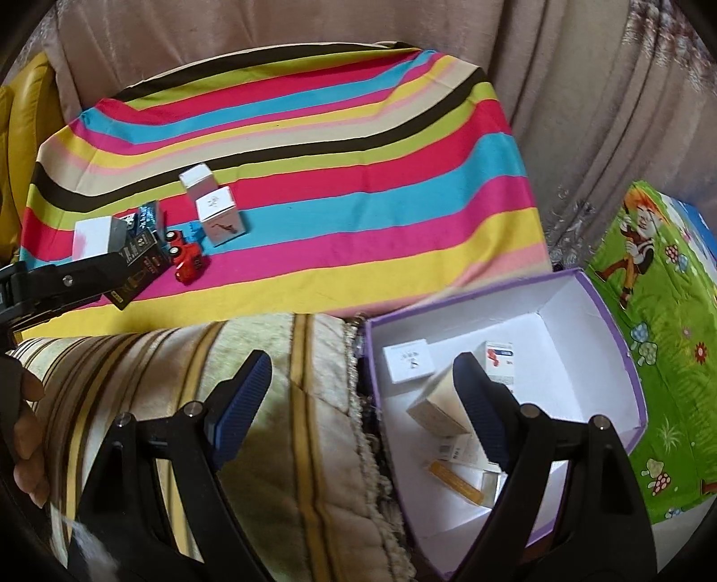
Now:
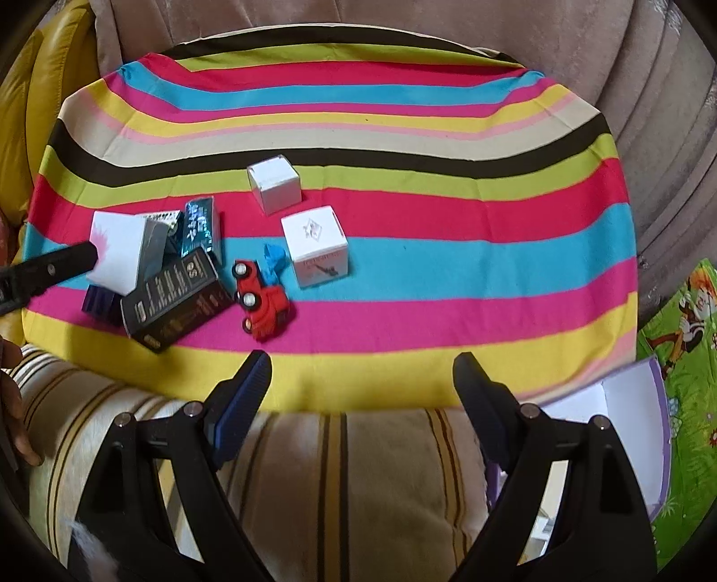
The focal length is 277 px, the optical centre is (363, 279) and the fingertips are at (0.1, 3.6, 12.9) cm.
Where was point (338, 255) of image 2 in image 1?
[230, 214]
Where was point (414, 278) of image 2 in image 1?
[296, 226]
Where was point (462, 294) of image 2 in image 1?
[334, 231]
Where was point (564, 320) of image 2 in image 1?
[440, 240]
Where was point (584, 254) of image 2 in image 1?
[460, 184]
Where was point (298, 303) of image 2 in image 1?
[212, 256]
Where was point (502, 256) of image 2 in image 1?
[377, 200]
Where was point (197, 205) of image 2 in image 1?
[146, 207]
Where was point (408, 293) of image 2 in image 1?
[289, 237]
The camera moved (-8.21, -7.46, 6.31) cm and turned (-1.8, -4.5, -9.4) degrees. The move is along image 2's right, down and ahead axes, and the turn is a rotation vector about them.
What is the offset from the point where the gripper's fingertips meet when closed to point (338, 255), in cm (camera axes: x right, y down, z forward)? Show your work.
Same point in image 1: (230, 214)
Lens distortion: too large to triangulate
Depth ≈ 19.3 cm
Right of the camera = (x - centre x) * depth / focal length = (338 - 363) * 19.3 / 277 = -1.7 cm
Down from the camera = (y - centre y) * depth / focal length = (255 - 279) * 19.3 / 277 = -1.7 cm
From the fingertips = (right, down, depth) - fingertips = (-1.7, -1.7, 19.3) - (0.1, 3.6, 12.9) = (-1.8, -5.3, 6.4) cm
Between the fingers? no
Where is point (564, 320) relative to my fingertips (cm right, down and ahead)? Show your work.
Same point in image 1: (440, 240)
Lens distortion: too large to triangulate
Depth ≈ 21.2 cm
Right of the camera ≈ 19.4 cm
Down from the camera ≈ 4.0 cm
From the fingertips = (right, down, depth) - fingertips = (19.4, 4.0, 21.2) - (0.1, 3.6, 12.9) = (19.3, 0.4, 8.3) cm
Between the fingers? no
